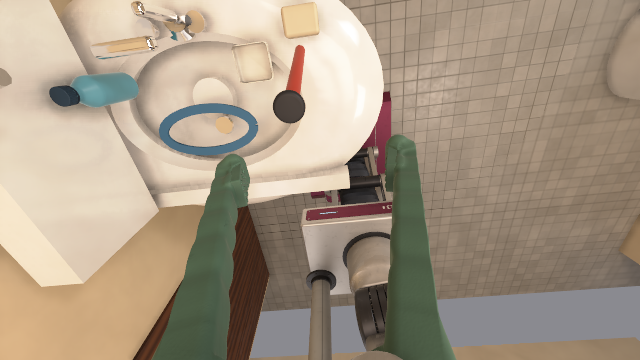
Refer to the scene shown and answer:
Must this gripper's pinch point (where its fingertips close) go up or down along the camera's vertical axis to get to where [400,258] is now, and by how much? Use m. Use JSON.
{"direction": "down", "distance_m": 0.038}

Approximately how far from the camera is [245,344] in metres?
1.59

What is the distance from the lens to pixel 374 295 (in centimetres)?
50.1

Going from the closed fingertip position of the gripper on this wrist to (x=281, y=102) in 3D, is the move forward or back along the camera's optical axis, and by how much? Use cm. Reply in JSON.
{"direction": "forward", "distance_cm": 8.9}

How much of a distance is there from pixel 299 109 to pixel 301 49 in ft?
0.76

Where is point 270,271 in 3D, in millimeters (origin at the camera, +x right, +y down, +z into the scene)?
(-452, 836, 2217)

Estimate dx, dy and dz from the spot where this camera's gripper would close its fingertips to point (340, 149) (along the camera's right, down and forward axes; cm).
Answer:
(6.4, -7.6, 54.5)

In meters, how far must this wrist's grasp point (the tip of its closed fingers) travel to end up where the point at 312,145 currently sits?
0.55

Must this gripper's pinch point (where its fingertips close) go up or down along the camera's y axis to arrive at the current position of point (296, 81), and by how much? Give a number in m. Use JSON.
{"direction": "up", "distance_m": 0.114}

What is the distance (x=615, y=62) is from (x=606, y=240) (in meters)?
1.49

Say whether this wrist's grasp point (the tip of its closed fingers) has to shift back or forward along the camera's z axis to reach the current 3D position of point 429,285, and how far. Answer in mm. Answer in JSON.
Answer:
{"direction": "back", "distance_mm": 108}

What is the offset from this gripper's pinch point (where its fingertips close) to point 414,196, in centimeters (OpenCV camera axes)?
(4.3, 2.1, -7.1)

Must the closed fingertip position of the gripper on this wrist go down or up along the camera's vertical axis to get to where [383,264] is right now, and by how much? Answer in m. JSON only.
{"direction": "down", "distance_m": 0.210}

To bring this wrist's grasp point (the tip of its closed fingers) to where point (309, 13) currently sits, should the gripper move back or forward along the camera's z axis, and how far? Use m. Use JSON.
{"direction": "forward", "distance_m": 0.352}

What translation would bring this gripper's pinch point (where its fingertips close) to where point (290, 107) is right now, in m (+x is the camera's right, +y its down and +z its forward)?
(-0.029, -0.065, 0.092)

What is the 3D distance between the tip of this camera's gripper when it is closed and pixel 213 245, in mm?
98

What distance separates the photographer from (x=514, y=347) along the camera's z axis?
2.65m

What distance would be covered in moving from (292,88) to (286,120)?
49 mm

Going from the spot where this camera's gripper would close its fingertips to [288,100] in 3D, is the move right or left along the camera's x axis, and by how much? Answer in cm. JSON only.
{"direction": "left", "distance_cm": 3.1}

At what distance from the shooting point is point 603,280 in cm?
220.6
